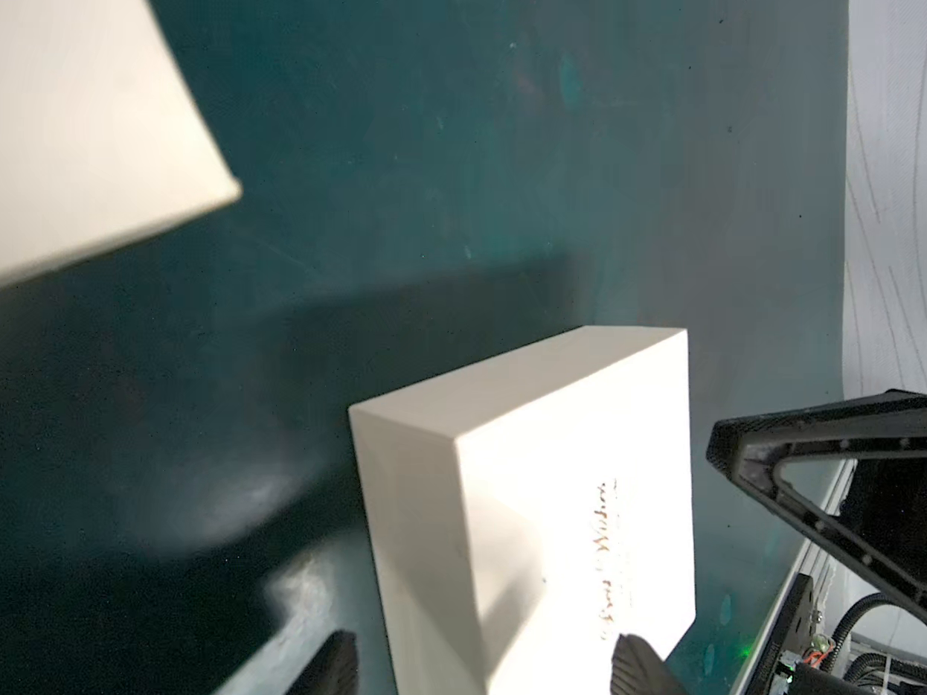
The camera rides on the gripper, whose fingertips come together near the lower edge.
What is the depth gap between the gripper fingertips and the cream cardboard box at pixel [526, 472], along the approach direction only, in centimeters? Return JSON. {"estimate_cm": 1.3}
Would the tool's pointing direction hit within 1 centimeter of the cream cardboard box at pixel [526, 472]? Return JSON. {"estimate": false}
